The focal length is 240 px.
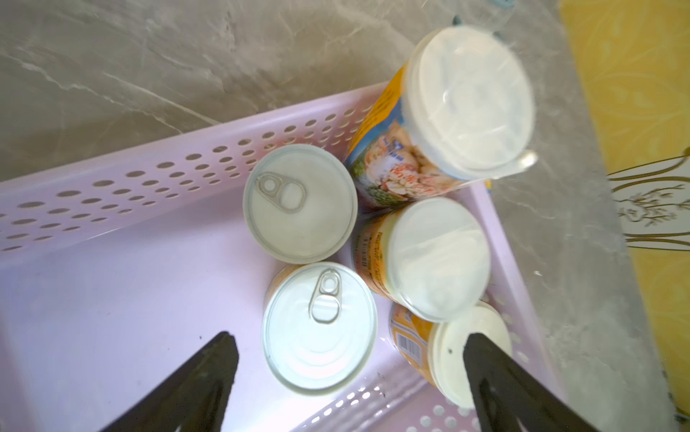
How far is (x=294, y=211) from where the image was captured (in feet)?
0.52

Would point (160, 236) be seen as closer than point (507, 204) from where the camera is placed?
Yes

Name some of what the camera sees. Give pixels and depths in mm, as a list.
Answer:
- tall multicoloured jar (467,100): 104 mm
- lavender basket (112,201): 144 mm

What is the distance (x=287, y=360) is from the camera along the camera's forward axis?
0.15m

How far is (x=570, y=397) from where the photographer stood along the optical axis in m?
0.28

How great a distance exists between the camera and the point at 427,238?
0.15 metres

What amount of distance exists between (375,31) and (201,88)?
0.19 meters

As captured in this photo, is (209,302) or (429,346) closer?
(429,346)

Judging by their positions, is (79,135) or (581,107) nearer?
(79,135)

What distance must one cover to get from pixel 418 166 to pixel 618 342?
421 mm

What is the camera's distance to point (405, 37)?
0.934 ft

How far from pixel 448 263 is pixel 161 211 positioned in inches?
8.45

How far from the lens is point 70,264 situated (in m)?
0.17

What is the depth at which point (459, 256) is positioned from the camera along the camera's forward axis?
159mm

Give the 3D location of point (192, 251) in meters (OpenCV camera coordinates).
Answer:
(-0.122, 0.031, 0.191)

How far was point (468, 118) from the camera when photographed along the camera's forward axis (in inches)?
4.07

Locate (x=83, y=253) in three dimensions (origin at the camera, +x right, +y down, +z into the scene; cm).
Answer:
(-18.8, 3.0, 17.2)

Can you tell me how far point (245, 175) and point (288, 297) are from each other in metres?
0.10
